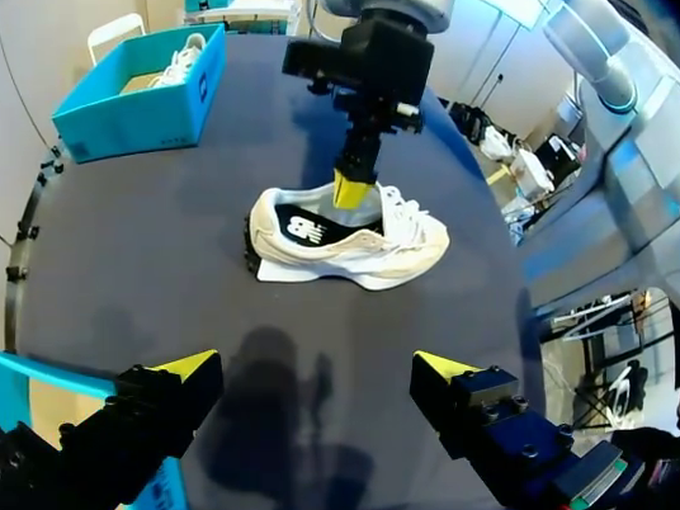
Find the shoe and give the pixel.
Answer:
(345, 237)

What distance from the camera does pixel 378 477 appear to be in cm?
26.5

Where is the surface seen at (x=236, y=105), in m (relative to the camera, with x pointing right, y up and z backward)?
(-0.218, 0.324, -0.485)

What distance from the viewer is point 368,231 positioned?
280 millimetres

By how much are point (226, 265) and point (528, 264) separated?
868 millimetres

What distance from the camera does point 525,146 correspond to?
225.4 centimetres

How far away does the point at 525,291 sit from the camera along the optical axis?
1.506ft

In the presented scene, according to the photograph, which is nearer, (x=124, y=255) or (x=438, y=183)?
(x=124, y=255)

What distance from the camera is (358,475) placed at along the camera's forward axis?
0.263 metres

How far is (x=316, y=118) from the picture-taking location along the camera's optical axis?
0.516 m

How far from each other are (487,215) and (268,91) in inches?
22.40

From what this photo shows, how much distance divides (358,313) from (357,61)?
0.298 m

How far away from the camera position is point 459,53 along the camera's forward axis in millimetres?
1629

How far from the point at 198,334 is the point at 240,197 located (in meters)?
0.216

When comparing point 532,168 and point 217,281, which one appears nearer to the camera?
point 217,281

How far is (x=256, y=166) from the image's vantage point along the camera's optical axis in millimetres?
424

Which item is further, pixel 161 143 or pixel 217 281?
pixel 161 143

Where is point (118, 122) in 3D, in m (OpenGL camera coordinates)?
(-0.376, 0.232, -0.301)
